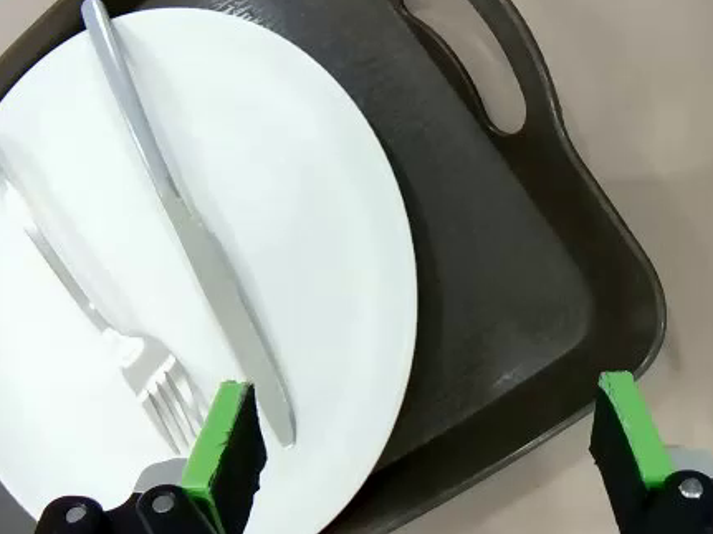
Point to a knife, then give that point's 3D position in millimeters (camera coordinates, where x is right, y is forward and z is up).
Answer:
(189, 233), at (-71, 248, 13)

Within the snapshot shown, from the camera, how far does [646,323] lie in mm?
199

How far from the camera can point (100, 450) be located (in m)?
0.259

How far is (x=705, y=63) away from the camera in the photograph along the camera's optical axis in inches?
8.57

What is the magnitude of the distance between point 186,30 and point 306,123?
2.92 inches

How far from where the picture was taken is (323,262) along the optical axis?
0.763 feet

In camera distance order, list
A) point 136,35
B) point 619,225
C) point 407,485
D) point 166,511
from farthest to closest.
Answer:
1. point 136,35
2. point 407,485
3. point 619,225
4. point 166,511

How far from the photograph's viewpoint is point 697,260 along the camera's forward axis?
0.712ft

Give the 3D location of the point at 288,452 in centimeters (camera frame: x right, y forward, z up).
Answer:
(-2.8, 23.7, -7.5)

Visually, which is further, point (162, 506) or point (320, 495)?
point (320, 495)

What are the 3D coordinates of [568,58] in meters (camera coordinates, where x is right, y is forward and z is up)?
(0.088, 0.231, 0.088)

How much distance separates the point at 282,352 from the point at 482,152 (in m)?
0.115

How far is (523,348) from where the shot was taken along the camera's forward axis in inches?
9.10

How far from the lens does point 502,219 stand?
0.235m

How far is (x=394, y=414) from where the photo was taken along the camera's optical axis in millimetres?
219

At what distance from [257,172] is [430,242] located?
7.6 cm

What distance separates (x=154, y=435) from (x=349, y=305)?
11.0 cm

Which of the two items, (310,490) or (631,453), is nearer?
(631,453)
